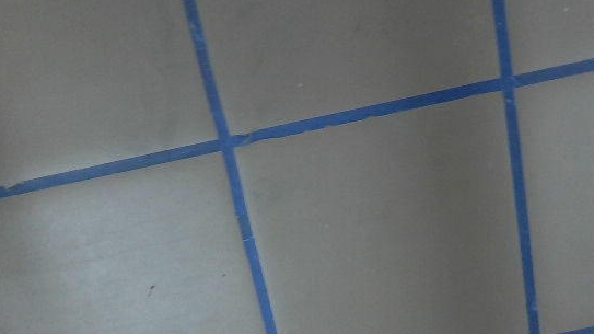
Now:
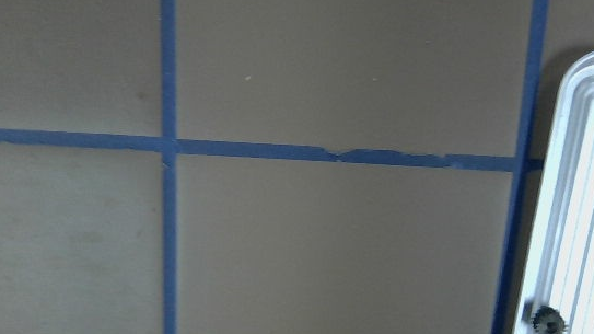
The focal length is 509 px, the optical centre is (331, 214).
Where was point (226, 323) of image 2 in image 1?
[571, 222]
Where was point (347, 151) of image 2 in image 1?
out of view
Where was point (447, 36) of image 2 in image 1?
out of view
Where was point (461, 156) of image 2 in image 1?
out of view
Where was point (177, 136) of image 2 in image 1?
[514, 72]
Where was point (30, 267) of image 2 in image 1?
[402, 218]
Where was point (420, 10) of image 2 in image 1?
out of view
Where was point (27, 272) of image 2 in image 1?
[401, 223]
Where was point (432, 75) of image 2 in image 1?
out of view
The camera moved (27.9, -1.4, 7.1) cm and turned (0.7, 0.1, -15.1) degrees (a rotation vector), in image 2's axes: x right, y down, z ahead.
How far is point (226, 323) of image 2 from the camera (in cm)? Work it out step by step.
Same point in image 1: (571, 222)
Lens distortion: small
With the camera's turn undone = (571, 222) rotated by (-0.7, -0.1, 15.1) degrees = (559, 290)
Disparity in x = 559 − 226 = 333 px
Pixels from centre = 559 − 331 = 228 px
Depth = (focal length × move right − pixels from centre × move ahead) ÷ disparity = (509 × 27.9 − 228 × 7.1) ÷ 333 = (14201.1 − 1618.8) ÷ 333 = 12582.3 ÷ 333 = 37.8 cm
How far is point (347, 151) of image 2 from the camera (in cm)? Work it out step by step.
Same point in image 1: out of view, so can't triangulate
Estimated depth ≈ 34.8 cm
